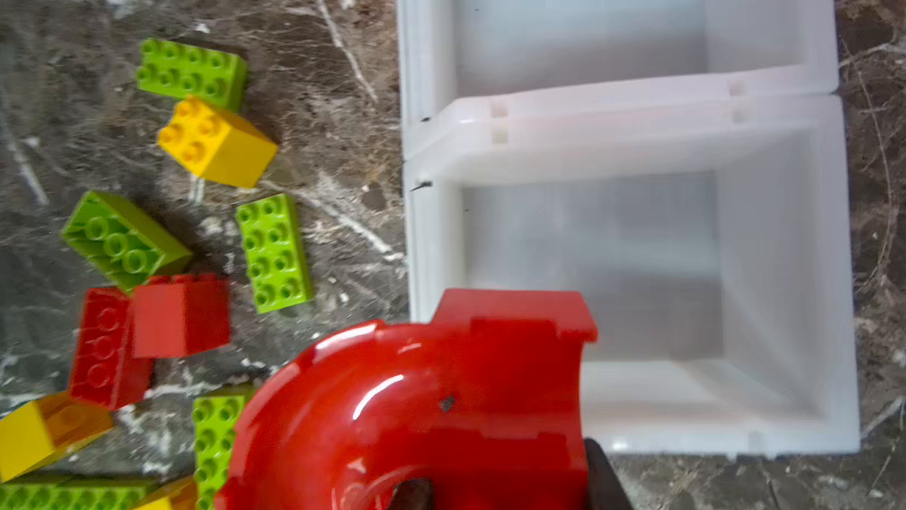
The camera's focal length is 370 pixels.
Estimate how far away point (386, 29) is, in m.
0.23
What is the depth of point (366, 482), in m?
0.08
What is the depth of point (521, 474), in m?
0.07
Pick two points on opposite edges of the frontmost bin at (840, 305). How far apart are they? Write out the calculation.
Actual span ≈ 18.2 cm
Opposite edges: (410, 294), (851, 271)
Span in pixels = √((851 - 410)² + (294 - 271)²) = 442 px
